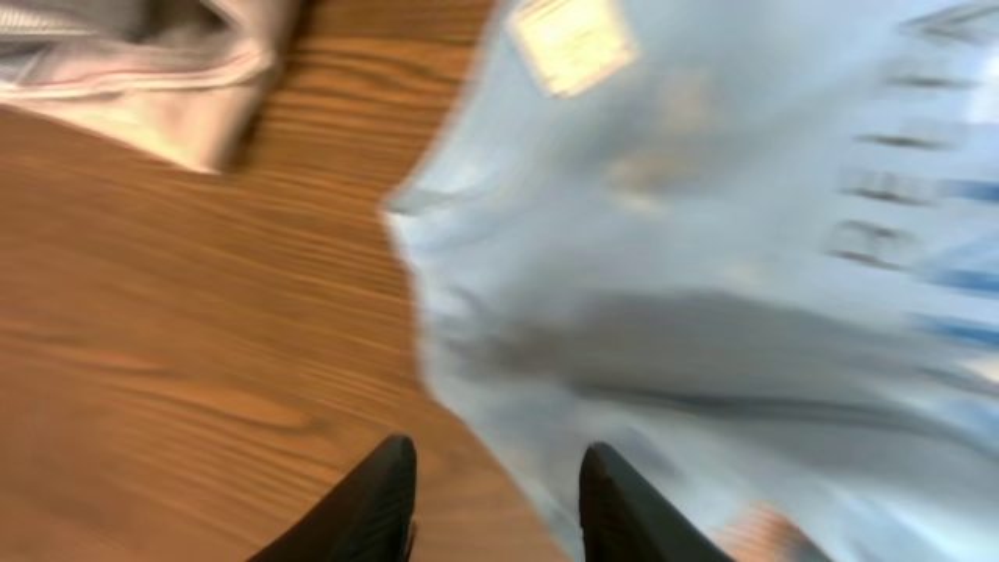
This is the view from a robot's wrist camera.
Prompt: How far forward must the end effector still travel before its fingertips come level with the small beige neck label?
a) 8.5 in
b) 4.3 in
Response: b

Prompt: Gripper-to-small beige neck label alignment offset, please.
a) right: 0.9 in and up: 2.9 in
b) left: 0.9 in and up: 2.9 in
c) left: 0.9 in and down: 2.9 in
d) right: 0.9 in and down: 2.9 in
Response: a

